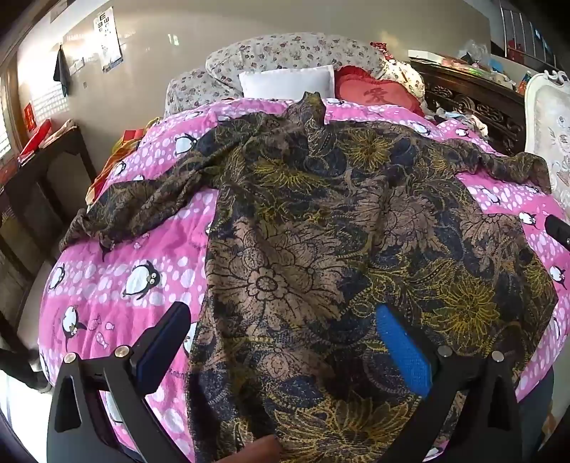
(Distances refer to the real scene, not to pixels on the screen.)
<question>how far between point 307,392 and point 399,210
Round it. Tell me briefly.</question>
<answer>Roughly 24cm in a straight line.</answer>
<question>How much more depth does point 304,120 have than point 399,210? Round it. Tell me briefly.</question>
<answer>Approximately 8cm.</answer>
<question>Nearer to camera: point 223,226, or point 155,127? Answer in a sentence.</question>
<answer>Point 223,226 sits closer.</answer>
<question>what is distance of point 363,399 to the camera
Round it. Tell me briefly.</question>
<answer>Maybe 12cm.</answer>
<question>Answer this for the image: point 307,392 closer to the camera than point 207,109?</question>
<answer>yep</answer>
